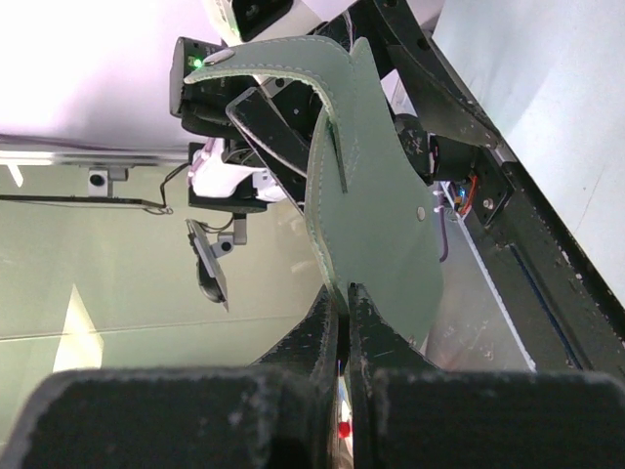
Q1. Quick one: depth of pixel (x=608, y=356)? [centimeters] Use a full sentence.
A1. Along the camera's viewing axis, pixel (x=608, y=356) is 36.4 cm out.

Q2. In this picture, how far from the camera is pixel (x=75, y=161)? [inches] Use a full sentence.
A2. Relative to the camera, pixel (x=75, y=161) sits at a depth of 33.2 in.

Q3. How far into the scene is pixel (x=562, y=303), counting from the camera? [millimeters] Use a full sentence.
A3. In this image, the depth of pixel (x=562, y=303) is roughly 419 mm.

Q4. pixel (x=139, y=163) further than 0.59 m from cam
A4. yes

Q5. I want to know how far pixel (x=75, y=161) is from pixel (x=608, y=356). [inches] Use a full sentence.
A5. The direct distance between pixel (x=75, y=161) and pixel (x=608, y=356) works out to 35.8 in.

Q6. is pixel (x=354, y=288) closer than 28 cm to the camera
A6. yes

